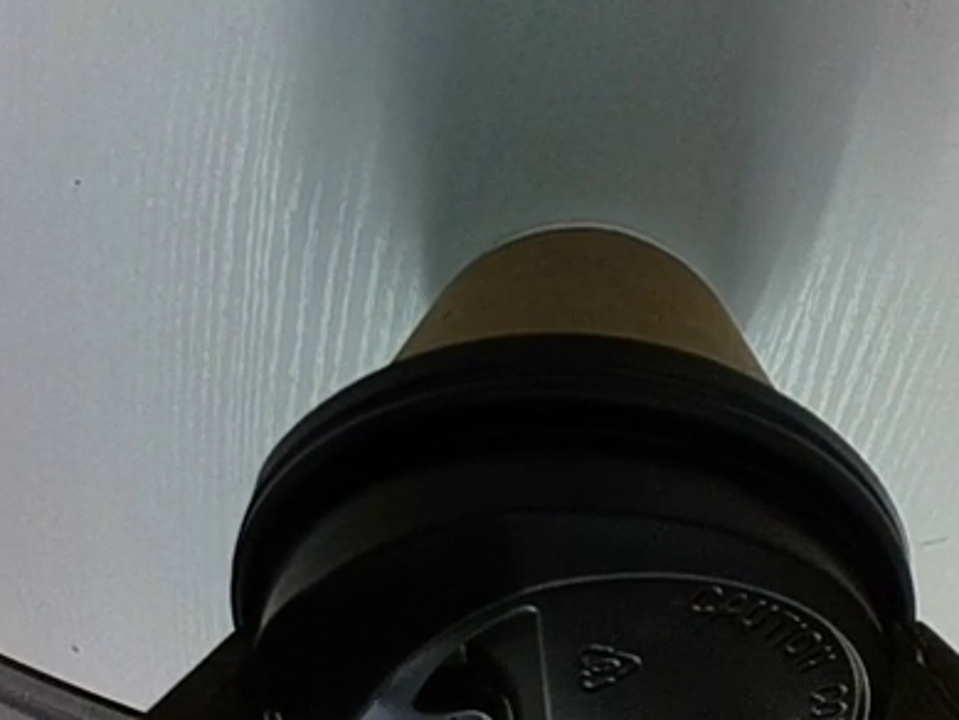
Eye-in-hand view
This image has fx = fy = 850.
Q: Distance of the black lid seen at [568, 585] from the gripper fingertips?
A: 26 mm.
